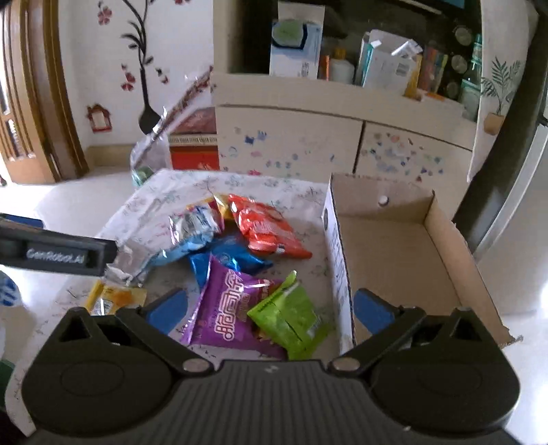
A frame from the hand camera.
So how far is point (98, 92) from point (112, 402) (cm)? Answer: 130.6 cm.
Is point (110, 136) further away from the camera than the purple packet? Yes or no? Answer: Yes.
Could you estimate how far the green packet is from the camera (cm)? Answer: 23.8 cm.
